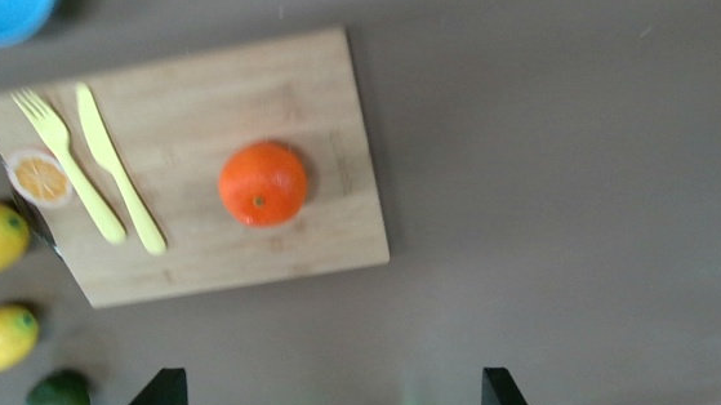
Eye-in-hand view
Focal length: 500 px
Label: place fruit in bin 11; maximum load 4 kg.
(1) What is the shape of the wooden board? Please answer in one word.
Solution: Rectangular
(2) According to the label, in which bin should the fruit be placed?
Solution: Bin 11
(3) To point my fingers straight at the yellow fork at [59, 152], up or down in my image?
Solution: Up.
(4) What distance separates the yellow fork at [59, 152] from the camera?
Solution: 44.3 centimetres.
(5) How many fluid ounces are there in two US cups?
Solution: There are 16 US fluid ounces in two US cups.
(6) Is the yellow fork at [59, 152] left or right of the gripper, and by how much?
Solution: 26.5 centimetres left.
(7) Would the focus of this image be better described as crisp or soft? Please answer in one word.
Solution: Soft
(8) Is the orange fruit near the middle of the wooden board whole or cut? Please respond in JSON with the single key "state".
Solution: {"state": "whole"}
